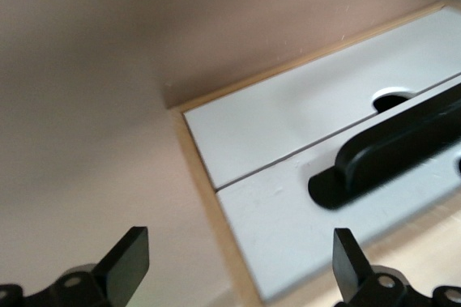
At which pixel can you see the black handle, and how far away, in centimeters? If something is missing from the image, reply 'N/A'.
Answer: (421, 137), 22.4 cm
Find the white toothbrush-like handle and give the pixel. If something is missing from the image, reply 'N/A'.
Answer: N/A
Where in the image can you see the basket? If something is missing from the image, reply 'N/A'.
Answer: N/A
